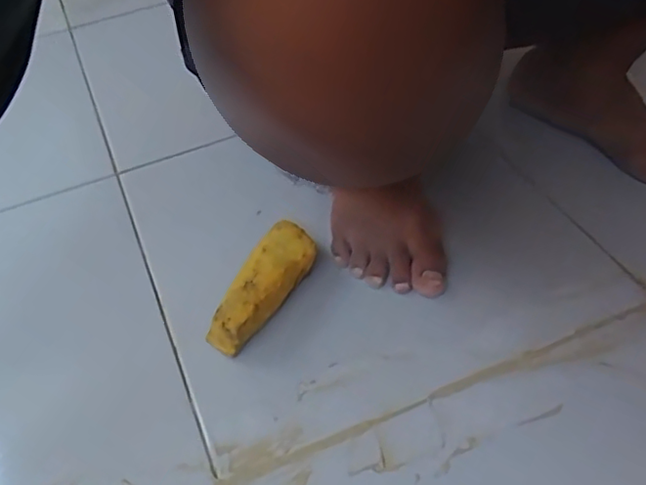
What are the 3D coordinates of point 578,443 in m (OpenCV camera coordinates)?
(0.187, 0.147, 0.456)

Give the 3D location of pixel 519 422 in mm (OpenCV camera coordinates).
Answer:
(148, 136, 467)

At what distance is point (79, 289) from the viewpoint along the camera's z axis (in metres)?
0.669

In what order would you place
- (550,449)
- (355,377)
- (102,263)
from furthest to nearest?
(102,263) → (355,377) → (550,449)

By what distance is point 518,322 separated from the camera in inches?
20.72

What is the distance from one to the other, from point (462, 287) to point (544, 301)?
0.232 feet

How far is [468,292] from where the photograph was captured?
545mm

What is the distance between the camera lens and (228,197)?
2.146 feet

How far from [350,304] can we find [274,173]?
18.8cm

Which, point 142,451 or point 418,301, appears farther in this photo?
point 418,301

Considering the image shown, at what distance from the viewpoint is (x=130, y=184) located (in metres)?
0.677

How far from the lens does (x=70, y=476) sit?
45.2cm

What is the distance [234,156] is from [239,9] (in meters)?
0.450

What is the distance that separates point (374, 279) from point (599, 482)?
23.3 cm

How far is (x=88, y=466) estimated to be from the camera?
46.0 cm

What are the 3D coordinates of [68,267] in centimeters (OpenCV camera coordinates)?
(-28.4, 2.8, 66.7)

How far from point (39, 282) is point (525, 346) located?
19.44 inches

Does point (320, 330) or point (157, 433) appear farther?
point (320, 330)

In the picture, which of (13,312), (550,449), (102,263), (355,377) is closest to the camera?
(550,449)

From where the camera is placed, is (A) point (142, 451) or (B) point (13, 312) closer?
(A) point (142, 451)

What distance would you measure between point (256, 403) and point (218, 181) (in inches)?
10.90

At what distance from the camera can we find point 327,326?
20.99 inches

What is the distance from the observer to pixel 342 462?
452 mm
